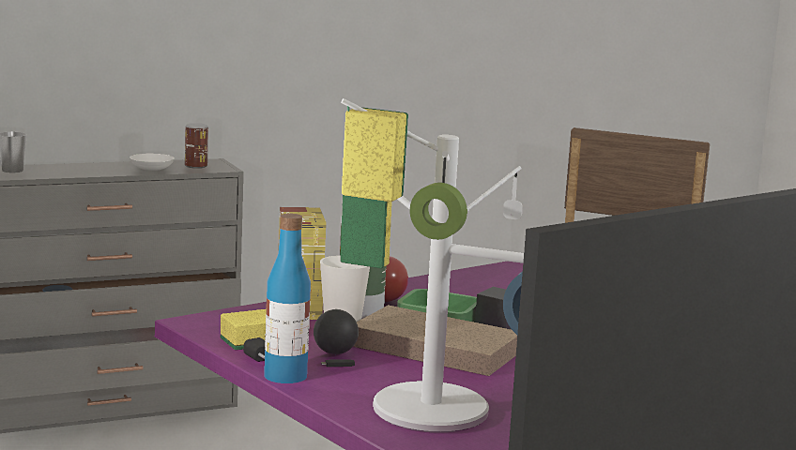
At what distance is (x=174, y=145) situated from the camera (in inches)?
169.95

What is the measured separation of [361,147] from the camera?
1624 mm

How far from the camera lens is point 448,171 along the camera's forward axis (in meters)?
1.66

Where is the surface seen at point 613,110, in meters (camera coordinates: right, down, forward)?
(0.817, -0.436, 5.002)

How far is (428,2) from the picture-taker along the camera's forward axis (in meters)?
4.57

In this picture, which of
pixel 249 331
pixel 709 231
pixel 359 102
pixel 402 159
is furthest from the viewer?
pixel 359 102

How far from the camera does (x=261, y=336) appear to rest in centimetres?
195.5

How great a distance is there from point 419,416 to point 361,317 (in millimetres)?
441

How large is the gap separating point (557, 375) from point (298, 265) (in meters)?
0.50

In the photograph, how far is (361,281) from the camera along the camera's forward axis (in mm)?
2021

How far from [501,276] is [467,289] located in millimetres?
117

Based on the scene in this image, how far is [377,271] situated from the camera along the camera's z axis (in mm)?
2105

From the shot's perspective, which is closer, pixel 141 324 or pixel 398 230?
pixel 141 324

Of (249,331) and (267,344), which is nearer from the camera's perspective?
(267,344)

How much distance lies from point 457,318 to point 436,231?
586 millimetres

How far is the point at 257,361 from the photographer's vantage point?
1.90 meters

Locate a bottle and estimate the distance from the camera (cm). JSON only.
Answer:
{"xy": [287, 307], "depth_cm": 179.3}

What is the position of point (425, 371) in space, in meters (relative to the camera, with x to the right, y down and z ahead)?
(0.036, 0.192, 1.728)
